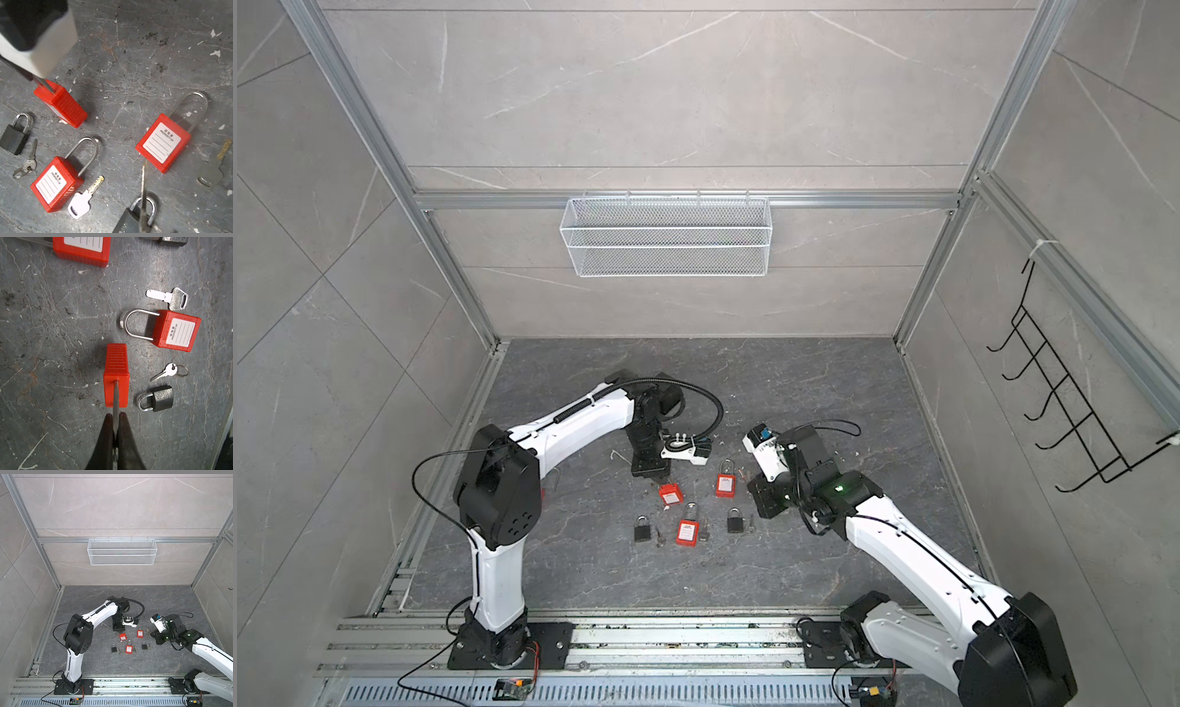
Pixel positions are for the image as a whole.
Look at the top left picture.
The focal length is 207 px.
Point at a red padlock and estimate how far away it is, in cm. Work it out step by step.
Pixel: (64, 106)
Edge pixels: (53, 110), (69, 93)
Apparent span = √((69 - 53)² + (110 - 93)²) = 23 px
True span ≈ 2.3 cm
Depth = focal length × true span / apparent span = 207 × 2.3 / 23 = 20.7 cm
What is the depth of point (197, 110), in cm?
22.7
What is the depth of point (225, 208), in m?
0.200
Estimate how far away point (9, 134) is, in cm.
26.7
